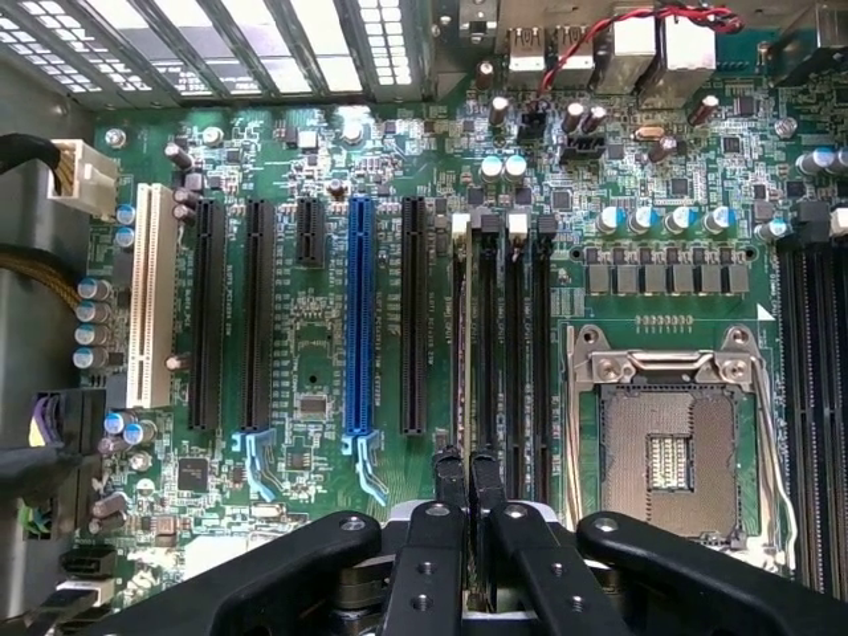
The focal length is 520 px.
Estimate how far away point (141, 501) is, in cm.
20.5
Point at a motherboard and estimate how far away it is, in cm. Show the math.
Location: (361, 290)
Opposite edges: (85, 335), (780, 303)
Apparent size = sqrt((780 - 85)**2 + (335 - 303)**2) = 696 px
Physical size ~ 26.9 cm
Depth = focal length * physical size / apparent size = 520 * 26.9 / 696 = 20.1 cm
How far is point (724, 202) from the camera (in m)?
0.201
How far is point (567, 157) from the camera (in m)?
0.203
